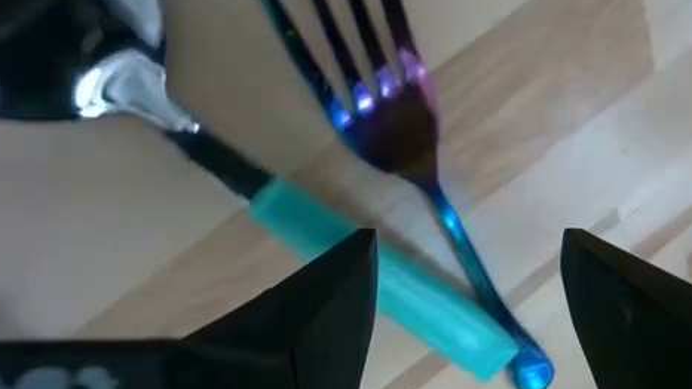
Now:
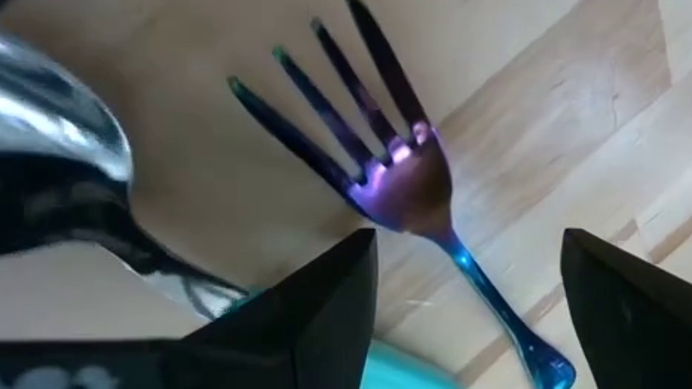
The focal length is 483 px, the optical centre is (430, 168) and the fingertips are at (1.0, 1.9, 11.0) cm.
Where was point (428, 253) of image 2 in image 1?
[416, 205]
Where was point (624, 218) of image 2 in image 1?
[607, 206]
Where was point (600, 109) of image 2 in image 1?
[584, 85]
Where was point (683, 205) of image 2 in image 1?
[666, 203]
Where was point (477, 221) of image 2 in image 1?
[462, 181]
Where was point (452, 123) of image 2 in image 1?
[442, 74]
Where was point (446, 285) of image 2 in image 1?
[431, 245]
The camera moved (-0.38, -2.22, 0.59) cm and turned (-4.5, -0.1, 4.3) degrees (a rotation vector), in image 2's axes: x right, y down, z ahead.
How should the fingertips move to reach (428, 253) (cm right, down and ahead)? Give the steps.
Same point in image 1: (416, 205)
Lens distortion: small
Corrected for the turn = (416, 205) rotated by (4.5, 0.1, -4.3) degrees = (418, 168)
Disparity in y = 168 - 253 = -85 px
Pixels from centre = 168 - 168 = 0 px
Depth = (focal length * move down - pixels from centre * move ahead) / disparity = (483 * (-2.22) - 0 * 0.59) / (-85) = (-1072.26 - 0) / (-85) = -1072.26 / (-85) = 12.6 cm
Right of the camera = (x - centre x) * depth / focal length = (428 - 430) * 12.6 / 483 = -0.1 cm
Down from the camera = (y - centre y) * depth / focal length = (253 - 168) * 12.6 / 483 = 2.2 cm
Offset = (right, down, depth) - fingertips = (-0.1, 2.2, 12.6) - (1.0, 1.9, 11.0) = (-1.1, 0.3, 1.6) cm
Is that point where the fingertips would close? maybe
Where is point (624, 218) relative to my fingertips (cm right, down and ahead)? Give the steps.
Same point in image 1: (607, 206)
Lens distortion: small
Corrected for the turn = (607, 206) rotated by (4.5, 0.1, -4.3) degrees = (609, 155)
Disparity in y = 155 - 218 = -63 px
Pixels from centre = 155 - 168 = -13 px
Depth = (focal length * move down - pixels from centre * move ahead) / disparity = (483 * (-2.22) - (-13) * 0.59) / (-63) = (-1072.26 - (-7.67)) / (-63) = -1064.59 / (-63) = 16.9 cm
Right of the camera = (x - centre x) * depth / focal length = (624 - 430) * 16.9 / 483 = 6.8 cm
Down from the camera = (y - centre y) * depth / focal length = (218 - 168) * 16.9 / 483 = 1.7 cm
Offset = (right, down, depth) - fingertips = (6.8, 1.7, 16.9) - (1.0, 1.9, 11.0) = (5.8, -0.2, 5.9) cm
Is that point where the fingertips would close? no
